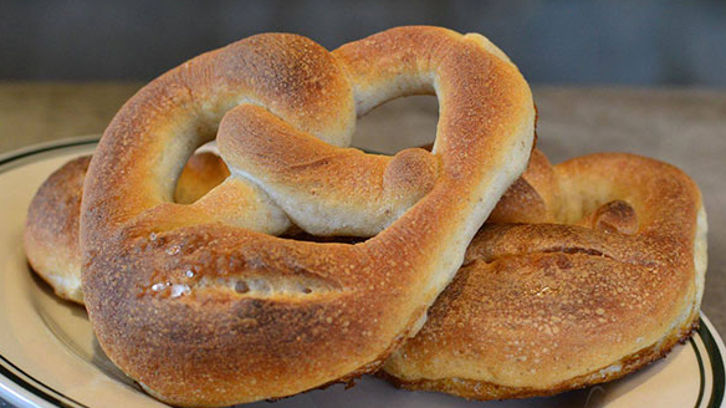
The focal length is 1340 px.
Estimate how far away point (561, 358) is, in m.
0.42
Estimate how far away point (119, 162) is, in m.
0.45
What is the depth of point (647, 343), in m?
0.43
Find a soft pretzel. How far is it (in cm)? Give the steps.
Location: (285, 177)
Edges: (95, 330), (520, 76)
Size in pixels = √((520 − 95)² + (330 − 76)²) = 495 px
Physical size ≈ 15.8 cm
Distance = focal length × physical size ÷ size in pixels = 1340 × 15.8 ÷ 495 = 42.8 cm
